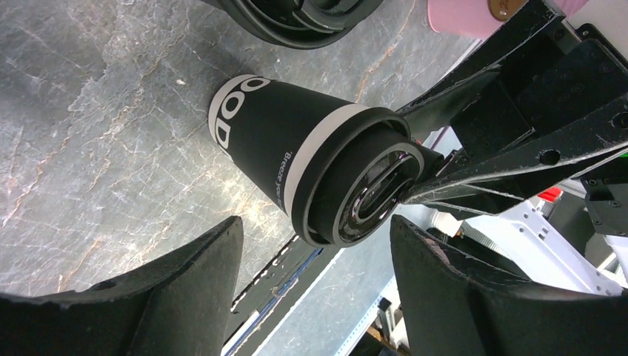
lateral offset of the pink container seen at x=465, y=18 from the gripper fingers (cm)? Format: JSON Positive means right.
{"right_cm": 16.7}
